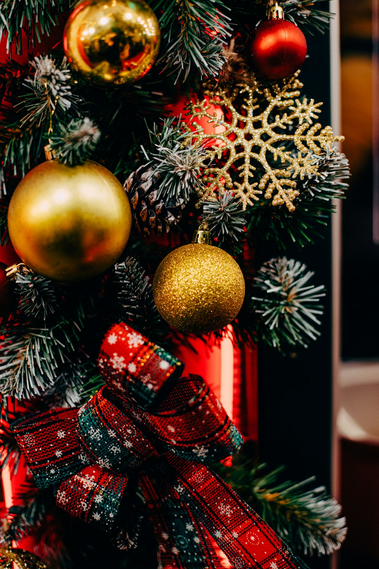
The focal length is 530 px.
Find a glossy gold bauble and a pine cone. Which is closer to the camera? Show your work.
Glossy gold bauble: pixel (69, 220), depth ~ 29.2 cm
Pine cone: pixel (150, 203), depth ~ 33.4 cm
Comparison: 29.2 < 33.4
Answer: glossy gold bauble
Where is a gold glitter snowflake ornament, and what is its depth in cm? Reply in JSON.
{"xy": [260, 142], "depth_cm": 35.5}
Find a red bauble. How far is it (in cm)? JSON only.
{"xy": [276, 49], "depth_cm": 33.9}
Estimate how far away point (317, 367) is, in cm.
51.6
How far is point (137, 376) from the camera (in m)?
0.305
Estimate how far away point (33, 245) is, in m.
0.295
